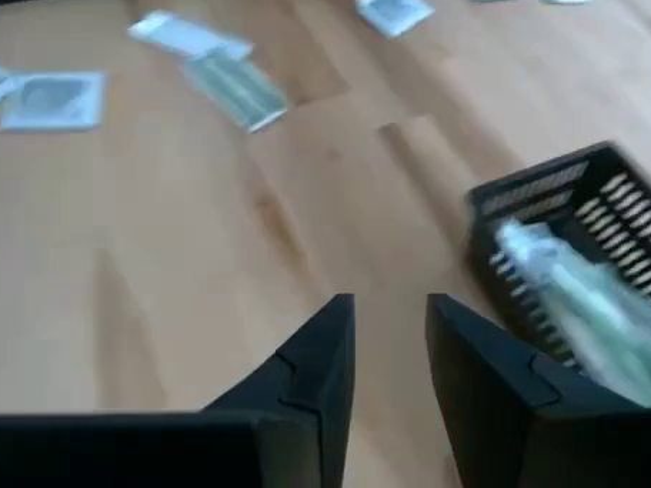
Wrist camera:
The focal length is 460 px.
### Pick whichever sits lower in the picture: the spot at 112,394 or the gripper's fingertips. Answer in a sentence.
In the picture, the spot at 112,394 appears lower than the gripper's fingertips.

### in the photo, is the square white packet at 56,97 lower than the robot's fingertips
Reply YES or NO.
NO.

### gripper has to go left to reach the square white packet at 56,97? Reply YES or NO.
YES

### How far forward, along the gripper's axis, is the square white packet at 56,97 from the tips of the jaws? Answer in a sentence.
Only counting the approach direction, the square white packet at 56,97 is forward of the fingertip plane by 22.8 centimetres.

